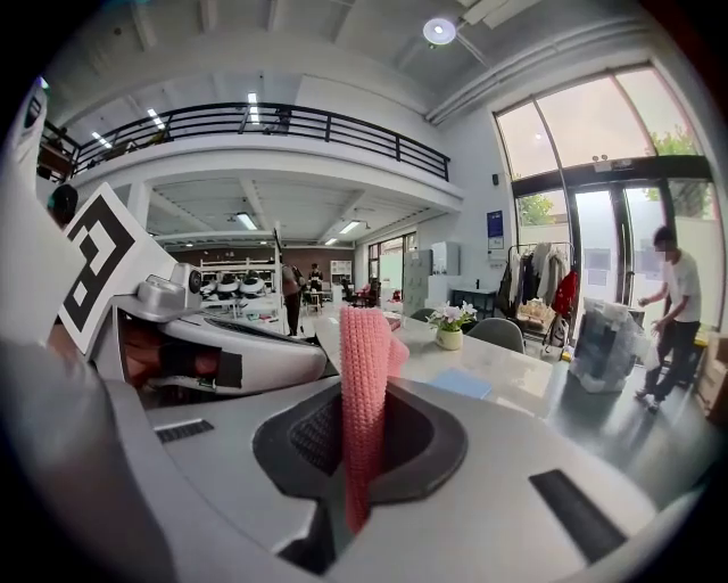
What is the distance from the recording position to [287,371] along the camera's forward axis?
0.102m

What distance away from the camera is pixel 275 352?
9.5cm

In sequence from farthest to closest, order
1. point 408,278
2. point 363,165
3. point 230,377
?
point 408,278, point 363,165, point 230,377

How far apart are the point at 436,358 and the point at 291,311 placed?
2.591 m

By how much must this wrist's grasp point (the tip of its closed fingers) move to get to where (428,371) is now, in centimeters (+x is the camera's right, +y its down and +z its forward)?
(21.1, 22.0, 41.5)

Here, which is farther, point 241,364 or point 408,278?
point 408,278

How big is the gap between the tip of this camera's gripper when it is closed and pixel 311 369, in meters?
0.035

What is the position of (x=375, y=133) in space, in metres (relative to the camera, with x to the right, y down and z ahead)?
(0.162, -2.748, 2.414)

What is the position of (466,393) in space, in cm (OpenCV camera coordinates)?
(26.8, 27.7, 38.0)

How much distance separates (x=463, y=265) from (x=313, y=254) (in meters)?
4.293

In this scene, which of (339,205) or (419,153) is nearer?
(419,153)

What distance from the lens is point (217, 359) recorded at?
0.072m

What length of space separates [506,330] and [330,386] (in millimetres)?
1075

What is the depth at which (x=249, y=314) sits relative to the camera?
251.1cm

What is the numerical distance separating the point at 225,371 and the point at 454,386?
0.524 m

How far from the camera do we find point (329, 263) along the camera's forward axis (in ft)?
18.089

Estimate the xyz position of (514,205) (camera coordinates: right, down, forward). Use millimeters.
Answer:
(2617, -1488, 2297)

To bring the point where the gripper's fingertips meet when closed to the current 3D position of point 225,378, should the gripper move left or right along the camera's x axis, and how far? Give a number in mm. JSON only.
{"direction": "left", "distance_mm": 72}

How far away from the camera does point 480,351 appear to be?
2.073ft

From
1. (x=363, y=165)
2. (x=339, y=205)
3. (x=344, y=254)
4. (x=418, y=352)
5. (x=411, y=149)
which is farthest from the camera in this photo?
(x=344, y=254)

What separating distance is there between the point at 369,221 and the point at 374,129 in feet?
8.309

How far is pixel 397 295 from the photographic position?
4.981 m

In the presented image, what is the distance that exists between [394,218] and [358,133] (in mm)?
2521

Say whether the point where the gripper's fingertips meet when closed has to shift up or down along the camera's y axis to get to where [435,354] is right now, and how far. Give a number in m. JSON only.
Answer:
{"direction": "down", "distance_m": 0.207}

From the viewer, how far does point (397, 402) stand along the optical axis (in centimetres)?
7.5

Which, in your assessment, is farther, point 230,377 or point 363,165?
point 363,165

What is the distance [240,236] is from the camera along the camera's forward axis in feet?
6.072
